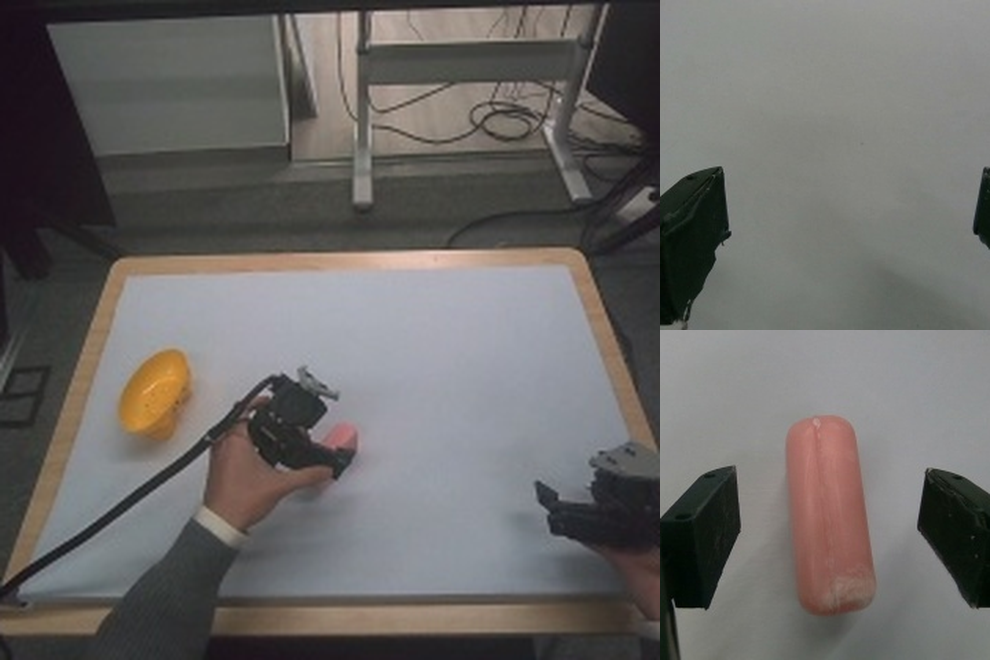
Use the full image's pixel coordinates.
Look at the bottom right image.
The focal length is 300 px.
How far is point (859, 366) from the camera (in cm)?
18.6
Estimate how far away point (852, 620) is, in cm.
15.1
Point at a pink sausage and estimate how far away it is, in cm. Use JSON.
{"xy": [829, 516], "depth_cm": 11.0}
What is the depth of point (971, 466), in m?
0.175
